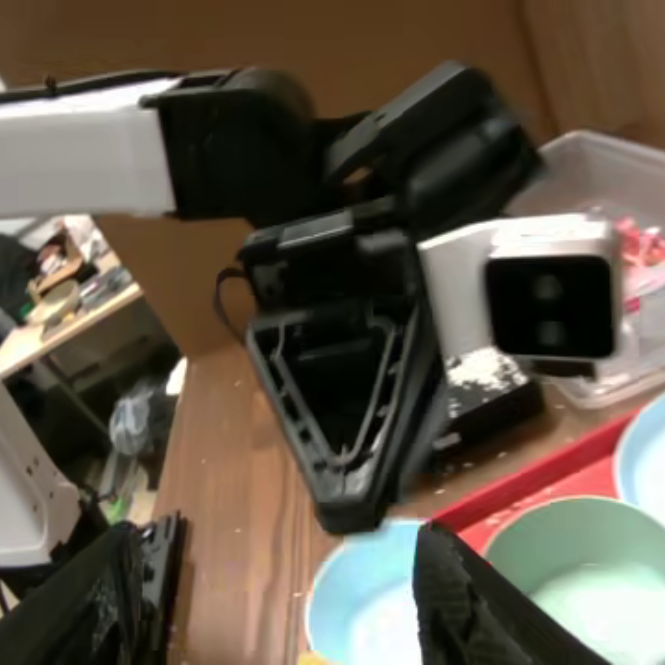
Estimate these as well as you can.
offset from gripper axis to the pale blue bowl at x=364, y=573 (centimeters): right: 6.3, down: 27.7
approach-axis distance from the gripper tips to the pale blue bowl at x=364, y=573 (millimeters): 259
